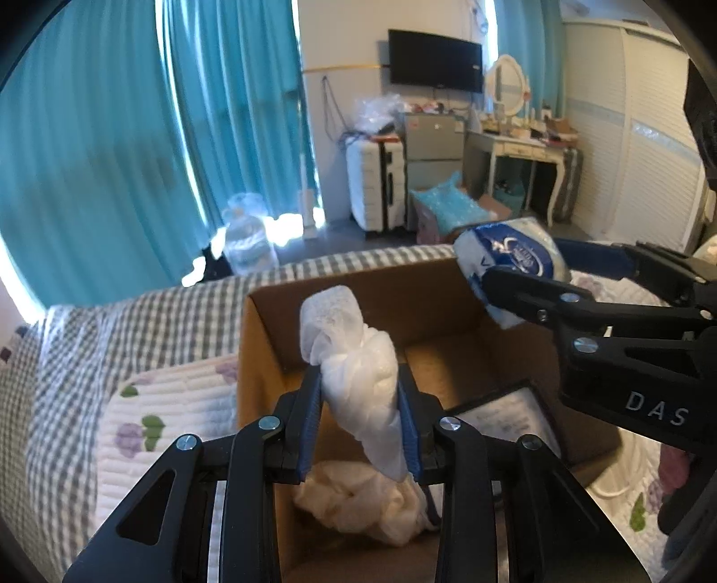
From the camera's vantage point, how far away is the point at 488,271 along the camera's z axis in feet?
0.369

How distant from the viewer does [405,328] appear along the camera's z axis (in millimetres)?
242

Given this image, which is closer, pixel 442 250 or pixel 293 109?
pixel 442 250

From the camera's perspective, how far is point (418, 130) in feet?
4.463

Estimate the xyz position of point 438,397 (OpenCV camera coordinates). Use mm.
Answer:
(76, 87, 235)

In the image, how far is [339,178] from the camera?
1847 mm

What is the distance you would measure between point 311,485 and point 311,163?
2.005 meters

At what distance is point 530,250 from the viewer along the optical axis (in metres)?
0.121

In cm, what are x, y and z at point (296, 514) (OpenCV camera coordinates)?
(-4.4, 15.7, 15.6)

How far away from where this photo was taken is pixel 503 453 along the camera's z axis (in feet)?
0.201

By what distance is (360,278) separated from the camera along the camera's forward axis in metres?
0.190

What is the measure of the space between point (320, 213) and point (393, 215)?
2.016ft

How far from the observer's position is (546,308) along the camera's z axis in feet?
0.271

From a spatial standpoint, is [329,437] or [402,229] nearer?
[329,437]

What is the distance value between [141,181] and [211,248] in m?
0.729

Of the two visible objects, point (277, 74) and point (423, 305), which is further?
point (277, 74)

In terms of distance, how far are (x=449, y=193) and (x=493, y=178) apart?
563 millimetres
